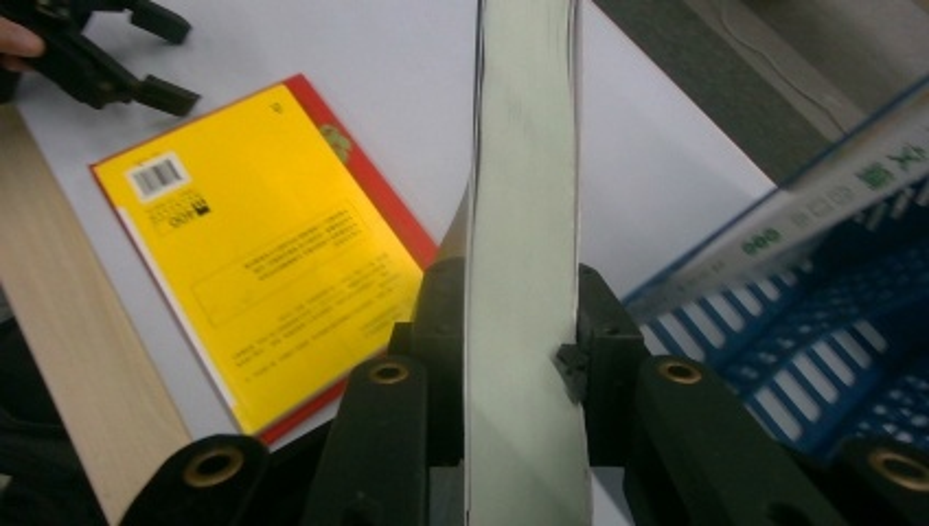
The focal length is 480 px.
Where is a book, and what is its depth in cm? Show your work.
Pixel: (281, 242)
Edge pixels: (173, 308), (387, 184)
Apparent size = sqrt((387 - 173)^2 + (308 - 184)^2) = 247 px
Actual size: about 16.9 cm
Depth = focal length * actual size / apparent size = 480 * 16.9 / 247 = 32.8 cm
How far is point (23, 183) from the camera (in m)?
0.36
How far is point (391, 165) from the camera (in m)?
0.39
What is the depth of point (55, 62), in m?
0.31
